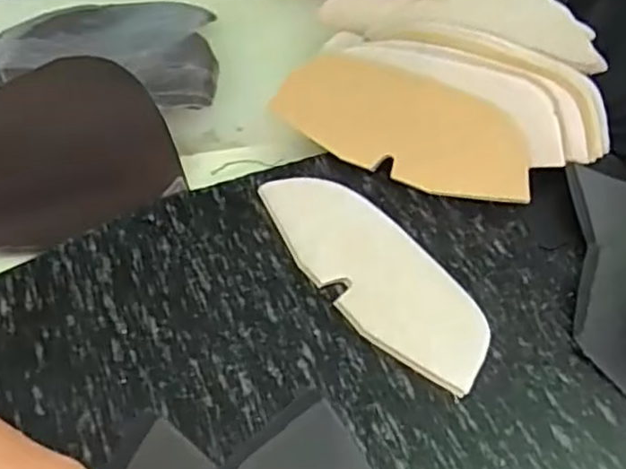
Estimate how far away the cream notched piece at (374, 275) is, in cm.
37.2
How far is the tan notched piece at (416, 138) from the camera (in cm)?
42.5
